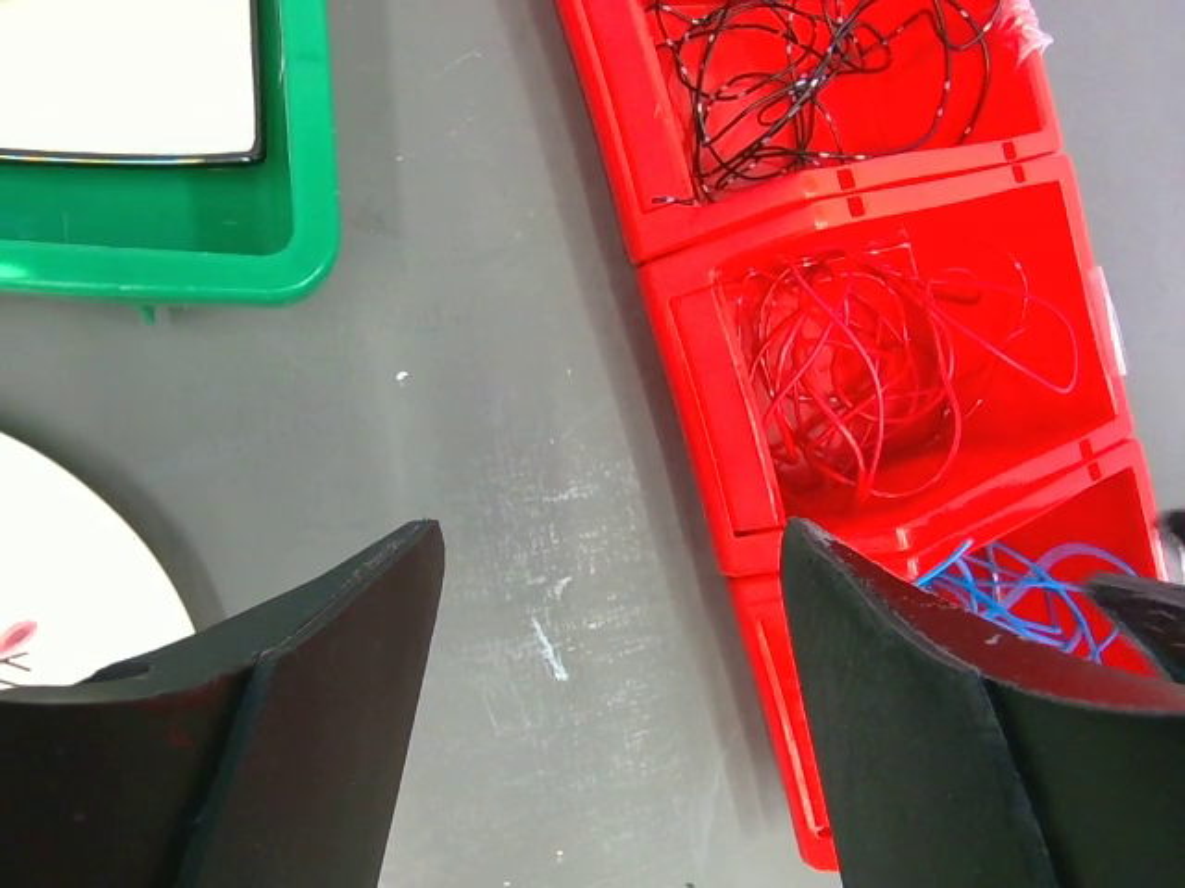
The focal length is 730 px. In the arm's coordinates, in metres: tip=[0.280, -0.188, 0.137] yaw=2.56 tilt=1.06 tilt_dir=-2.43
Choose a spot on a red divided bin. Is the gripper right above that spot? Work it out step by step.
Red divided bin: pixel (1019, 211)
Spot straight below the gripper: (464, 537)
Error right in the picture ≈ 0.208 m
Error up in the picture ≈ 0.131 m
Picture right, in the arm's axes = (cos(yaw), sin(yaw)) = (cos(2.56), sin(2.56)) = (-0.836, 0.549)
Picture up, in the arm's axes = (-sin(yaw), cos(yaw)) = (-0.549, -0.836)
Move = error right × picture right + error up × picture up = 0.208 × (-0.836, 0.549) + 0.131 × (-0.549, -0.836) = (-0.246, 0.005) m
Target = tip + move = (0.280, -0.188) + (-0.246, 0.005) = (0.034, -0.183) m
Length of the move = √((-0.246)² + 0.005²) = 0.246 m
Lined up (within 0.02 m)? 0.246 ≥ 0.02, so no
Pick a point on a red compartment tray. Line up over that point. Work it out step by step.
Red compartment tray: pixel (1100, 504)
Spot straight below the gripper: (464, 537)
Error right in the picture ≈ 0.252 m
Error up in the picture ≈ 0.012 m
Picture right, in the arm's axes = (cos(yaw), sin(yaw)) = (cos(2.56), sin(2.56)) = (-0.836, 0.549)
Picture up, in the arm's axes = (-sin(yaw), cos(yaw)) = (-0.549, -0.836)
Move = error right × picture right + error up × picture up = 0.252 × (-0.836, 0.549) + 0.012 × (-0.549, -0.836) = (-0.217, 0.128) m
Target = tip + move = (0.280, -0.188) + (-0.217, 0.128) = (0.063, -0.060) m
Length of the move = √((-0.217)² + 0.128²) = 0.252 m
Lined up already (within 0.02 m)? 0.252 ≥ 0.02, so no
